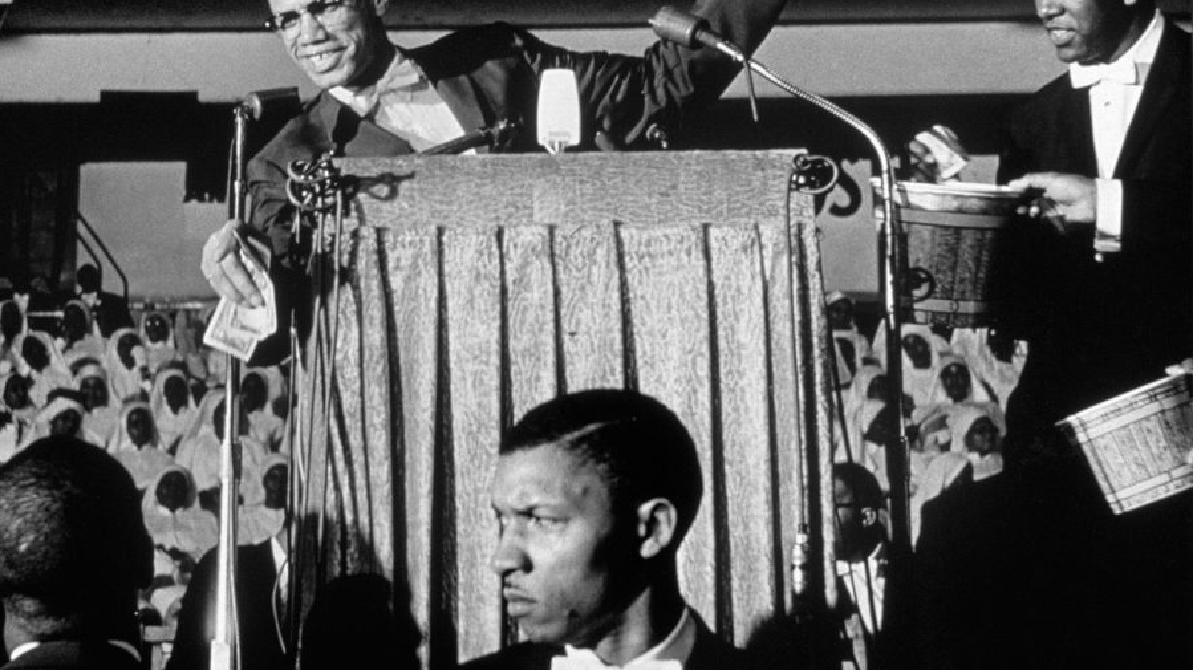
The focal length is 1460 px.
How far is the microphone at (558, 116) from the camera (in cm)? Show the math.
Opposite edges: (558, 68), (558, 153)
True span parallel to the image plane ≈ 16.3 cm
Span in pixels = 153 - 68 = 85 px
Distance = focal length × true span / span in pixels = 1460 × 16.3 / 85 = 280.0 cm
